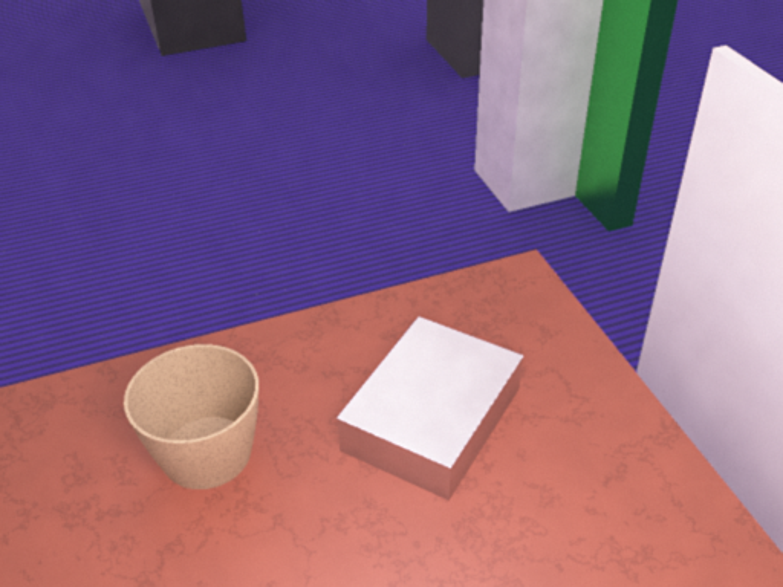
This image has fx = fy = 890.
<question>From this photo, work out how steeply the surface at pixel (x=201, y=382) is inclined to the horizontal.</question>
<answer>79 deg</answer>
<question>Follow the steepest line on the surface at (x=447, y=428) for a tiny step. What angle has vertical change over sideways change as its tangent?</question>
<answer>0 deg</answer>
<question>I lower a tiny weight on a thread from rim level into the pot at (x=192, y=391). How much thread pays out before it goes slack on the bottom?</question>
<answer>9.8 centimeters</answer>
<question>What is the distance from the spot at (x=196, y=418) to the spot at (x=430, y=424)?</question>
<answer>28.5 centimeters</answer>
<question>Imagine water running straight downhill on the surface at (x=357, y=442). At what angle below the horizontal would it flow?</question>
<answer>90 deg</answer>
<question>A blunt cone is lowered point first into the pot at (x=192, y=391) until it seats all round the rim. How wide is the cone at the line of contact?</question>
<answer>13.6 centimeters</answer>
